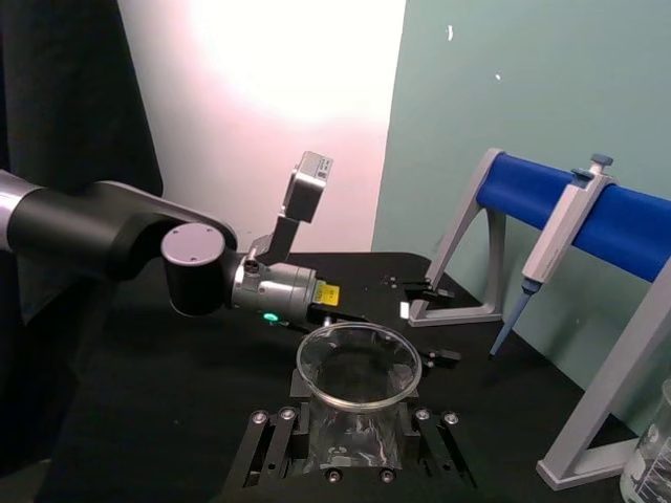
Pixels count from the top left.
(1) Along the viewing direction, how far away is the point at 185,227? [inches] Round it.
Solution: 15 in.
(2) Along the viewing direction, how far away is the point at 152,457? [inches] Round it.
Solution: 14 in.
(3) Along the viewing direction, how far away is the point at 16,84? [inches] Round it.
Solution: 24 in.
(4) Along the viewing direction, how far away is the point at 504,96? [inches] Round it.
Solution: 26 in.
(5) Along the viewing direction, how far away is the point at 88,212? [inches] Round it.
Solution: 15 in.
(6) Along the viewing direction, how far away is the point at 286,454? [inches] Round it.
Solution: 5 in.
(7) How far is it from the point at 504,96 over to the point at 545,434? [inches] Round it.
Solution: 20 in.
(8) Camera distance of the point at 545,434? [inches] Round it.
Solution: 18 in.
